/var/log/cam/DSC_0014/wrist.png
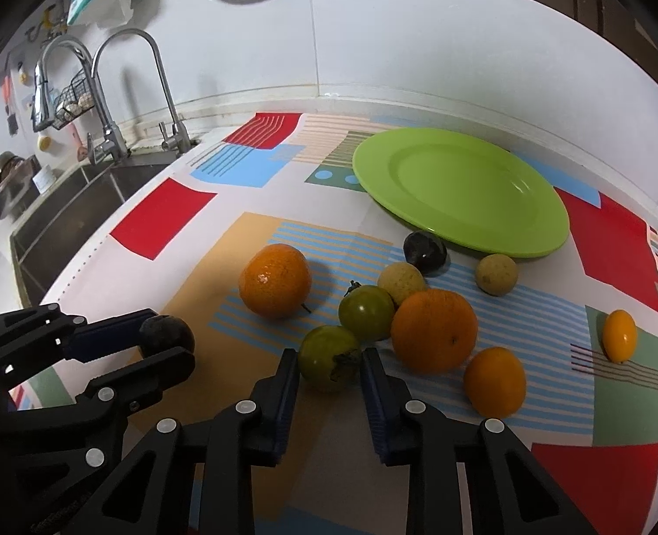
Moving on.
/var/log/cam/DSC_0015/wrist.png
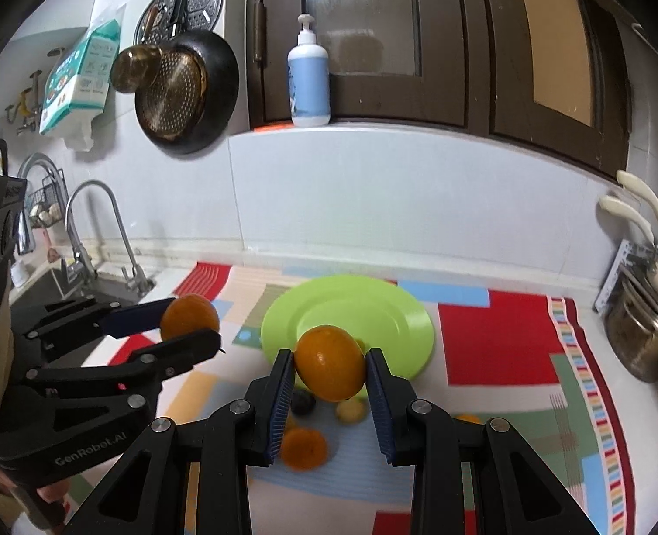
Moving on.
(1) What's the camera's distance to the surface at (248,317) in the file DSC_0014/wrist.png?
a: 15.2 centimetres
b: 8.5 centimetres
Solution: a
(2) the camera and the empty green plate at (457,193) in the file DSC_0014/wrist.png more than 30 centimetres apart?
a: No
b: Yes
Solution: a
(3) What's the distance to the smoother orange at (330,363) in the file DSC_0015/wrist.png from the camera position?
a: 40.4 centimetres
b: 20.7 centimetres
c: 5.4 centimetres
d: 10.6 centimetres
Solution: d
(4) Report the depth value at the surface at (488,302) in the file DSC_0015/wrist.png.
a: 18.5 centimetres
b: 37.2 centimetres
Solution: b
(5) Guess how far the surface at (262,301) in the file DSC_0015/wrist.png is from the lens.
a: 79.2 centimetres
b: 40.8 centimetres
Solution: b
